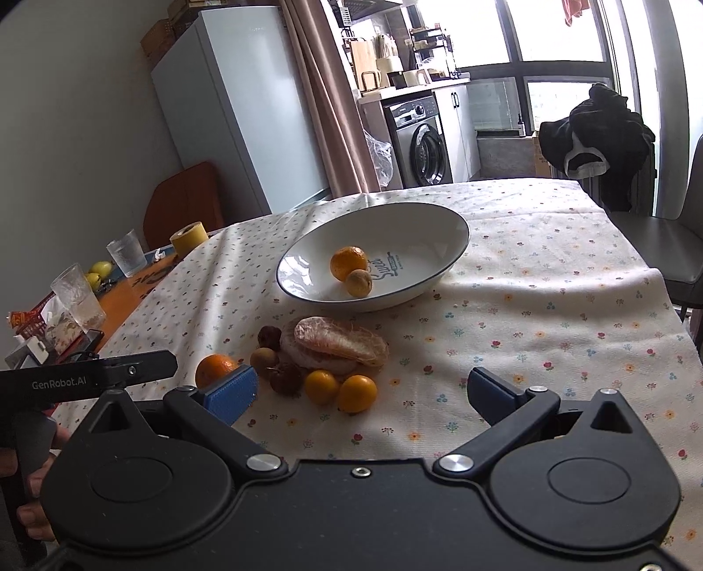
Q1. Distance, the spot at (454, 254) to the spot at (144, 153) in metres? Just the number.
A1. 1.456

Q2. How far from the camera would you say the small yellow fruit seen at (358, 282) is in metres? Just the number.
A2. 0.309

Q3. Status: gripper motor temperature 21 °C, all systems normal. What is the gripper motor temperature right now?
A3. The gripper motor temperature is 21 °C.

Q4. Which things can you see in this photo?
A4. There is a white bowl, several fruits, a patterned tablecloth, clear cups, a roll of tape, chairs, a washing machine, a curtain and a black gripper.

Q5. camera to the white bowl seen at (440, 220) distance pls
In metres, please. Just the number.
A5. 0.362

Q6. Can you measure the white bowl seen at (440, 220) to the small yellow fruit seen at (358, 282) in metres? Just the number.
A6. 0.129

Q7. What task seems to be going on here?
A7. Someone seems to be using a hand-held gripper to sort fruit into a bowl.

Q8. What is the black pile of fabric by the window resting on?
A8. On a chair

